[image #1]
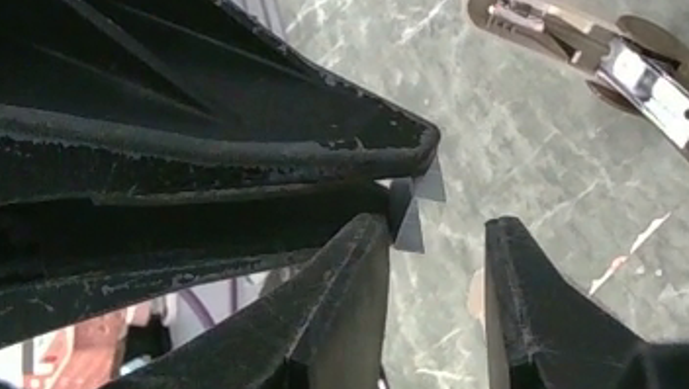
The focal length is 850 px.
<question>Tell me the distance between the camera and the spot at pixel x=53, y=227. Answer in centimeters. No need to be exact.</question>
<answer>approx. 14 centimeters</answer>
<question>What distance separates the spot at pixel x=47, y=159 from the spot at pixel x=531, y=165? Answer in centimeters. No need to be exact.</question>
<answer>approx. 27 centimeters</answer>
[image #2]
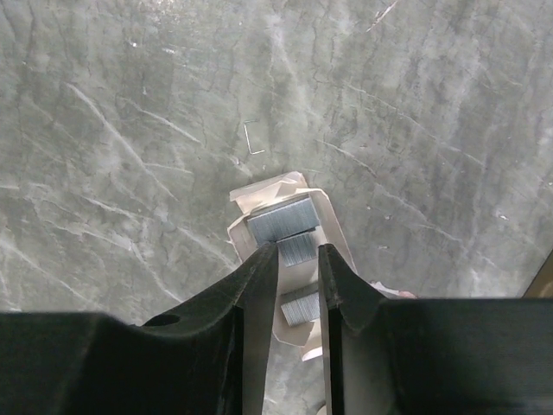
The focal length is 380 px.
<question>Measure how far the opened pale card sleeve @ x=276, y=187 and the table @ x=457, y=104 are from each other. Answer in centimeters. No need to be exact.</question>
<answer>approx. 8 centimeters</answer>
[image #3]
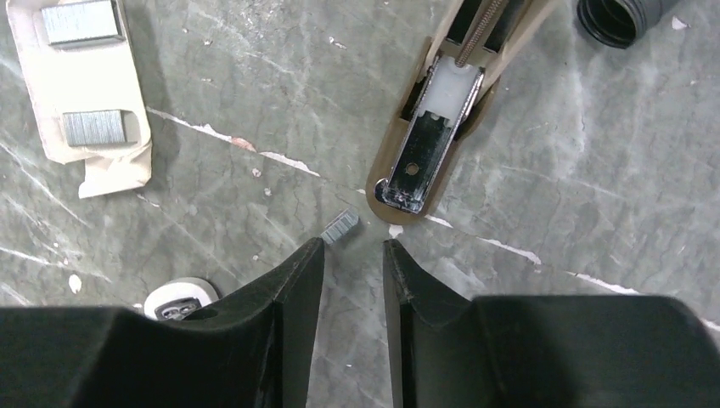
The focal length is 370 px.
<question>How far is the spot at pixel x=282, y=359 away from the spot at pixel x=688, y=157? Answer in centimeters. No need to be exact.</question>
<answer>approx. 17 centimeters</answer>
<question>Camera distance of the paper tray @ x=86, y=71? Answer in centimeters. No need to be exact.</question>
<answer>approx. 14 centimeters</answer>
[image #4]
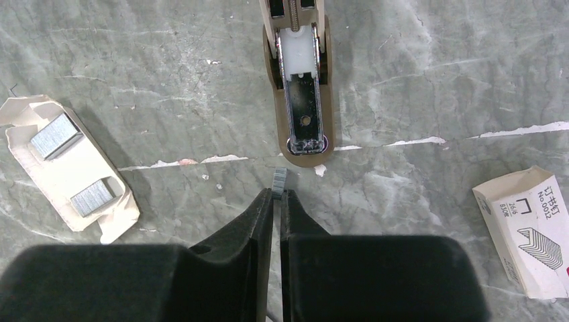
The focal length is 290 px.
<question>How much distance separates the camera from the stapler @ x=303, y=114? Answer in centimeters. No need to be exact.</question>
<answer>approx. 13 centimeters</answer>
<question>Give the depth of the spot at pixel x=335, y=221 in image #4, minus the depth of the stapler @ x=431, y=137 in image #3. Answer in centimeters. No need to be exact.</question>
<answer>3 centimeters</answer>
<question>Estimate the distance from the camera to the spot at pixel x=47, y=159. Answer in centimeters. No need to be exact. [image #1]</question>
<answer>approx. 12 centimeters</answer>
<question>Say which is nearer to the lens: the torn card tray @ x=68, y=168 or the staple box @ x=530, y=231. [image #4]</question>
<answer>the staple box</answer>
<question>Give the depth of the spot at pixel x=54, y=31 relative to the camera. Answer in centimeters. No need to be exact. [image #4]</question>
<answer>approx. 15 centimeters</answer>
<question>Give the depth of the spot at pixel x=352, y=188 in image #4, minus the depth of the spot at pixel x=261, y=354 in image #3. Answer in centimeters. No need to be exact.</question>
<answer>9 centimeters</answer>
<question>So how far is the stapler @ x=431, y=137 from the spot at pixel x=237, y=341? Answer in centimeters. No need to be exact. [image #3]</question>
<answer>approx. 10 centimeters</answer>
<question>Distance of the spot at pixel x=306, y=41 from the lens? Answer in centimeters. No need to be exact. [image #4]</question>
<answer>approx. 12 centimeters</answer>
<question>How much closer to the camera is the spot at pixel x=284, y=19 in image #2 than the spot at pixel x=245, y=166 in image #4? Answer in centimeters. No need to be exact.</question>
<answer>2 centimeters</answer>
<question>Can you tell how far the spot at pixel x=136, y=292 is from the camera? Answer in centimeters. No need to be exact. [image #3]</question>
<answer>approx. 16 centimeters</answer>
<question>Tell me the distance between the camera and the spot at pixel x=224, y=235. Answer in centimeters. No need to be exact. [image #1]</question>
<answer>approx. 15 centimeters</answer>
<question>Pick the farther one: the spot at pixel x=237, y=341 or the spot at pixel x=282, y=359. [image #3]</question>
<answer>the spot at pixel x=282, y=359</answer>
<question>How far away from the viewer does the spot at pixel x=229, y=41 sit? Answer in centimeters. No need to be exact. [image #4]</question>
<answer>approx. 14 centimeters</answer>
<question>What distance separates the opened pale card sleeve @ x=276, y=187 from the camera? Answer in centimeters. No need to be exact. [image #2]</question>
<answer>approx. 15 centimeters</answer>
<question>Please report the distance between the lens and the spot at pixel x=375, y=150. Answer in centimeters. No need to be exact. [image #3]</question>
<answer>approx. 15 centimeters</answer>
